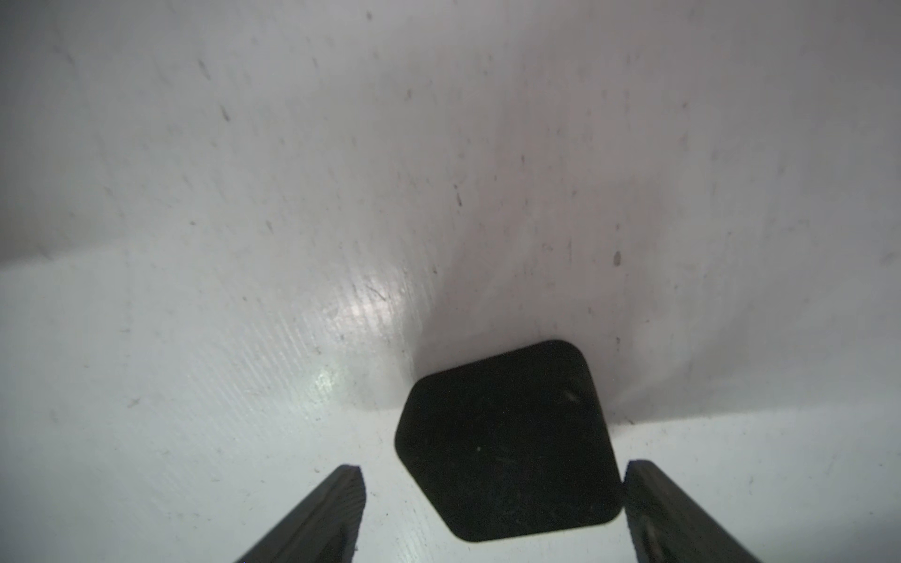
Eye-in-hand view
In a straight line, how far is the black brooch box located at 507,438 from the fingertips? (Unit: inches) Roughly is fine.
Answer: 1 in
